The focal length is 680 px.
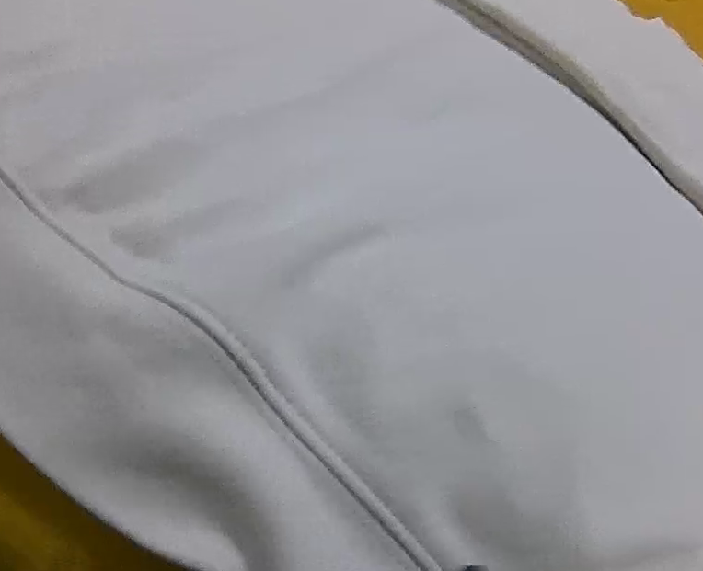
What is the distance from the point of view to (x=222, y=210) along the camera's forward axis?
0.207 meters

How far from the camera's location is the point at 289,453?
0.162m

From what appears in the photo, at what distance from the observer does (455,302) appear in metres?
0.211

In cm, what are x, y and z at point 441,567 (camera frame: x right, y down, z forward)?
(2.2, 6.8, 15.4)

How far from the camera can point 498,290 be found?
0.223 meters

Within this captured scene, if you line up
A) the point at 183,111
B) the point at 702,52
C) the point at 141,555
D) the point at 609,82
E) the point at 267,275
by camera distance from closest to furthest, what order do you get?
the point at 141,555
the point at 267,275
the point at 183,111
the point at 609,82
the point at 702,52

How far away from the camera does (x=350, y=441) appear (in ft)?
0.549

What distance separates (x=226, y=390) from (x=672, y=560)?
0.137 metres

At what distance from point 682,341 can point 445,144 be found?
0.123 m

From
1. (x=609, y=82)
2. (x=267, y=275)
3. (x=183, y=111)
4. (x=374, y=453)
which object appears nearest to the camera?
(x=374, y=453)

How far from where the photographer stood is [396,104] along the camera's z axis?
28.5cm

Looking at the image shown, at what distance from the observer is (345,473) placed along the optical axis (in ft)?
0.531

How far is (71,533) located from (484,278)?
0.150m

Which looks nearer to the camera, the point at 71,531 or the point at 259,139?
the point at 71,531

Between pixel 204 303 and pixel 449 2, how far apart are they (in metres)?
0.323

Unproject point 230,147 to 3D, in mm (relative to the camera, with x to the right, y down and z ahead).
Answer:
(-40, -47, 226)

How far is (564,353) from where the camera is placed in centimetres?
21.2

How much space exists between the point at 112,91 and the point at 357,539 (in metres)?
0.170

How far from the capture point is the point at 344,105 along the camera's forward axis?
0.884 ft

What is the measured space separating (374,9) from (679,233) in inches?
7.60

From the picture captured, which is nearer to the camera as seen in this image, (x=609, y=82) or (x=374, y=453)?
(x=374, y=453)

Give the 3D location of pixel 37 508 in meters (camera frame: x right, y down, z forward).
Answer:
(-0.084, 0.056, 0.161)

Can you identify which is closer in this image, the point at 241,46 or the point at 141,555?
the point at 141,555
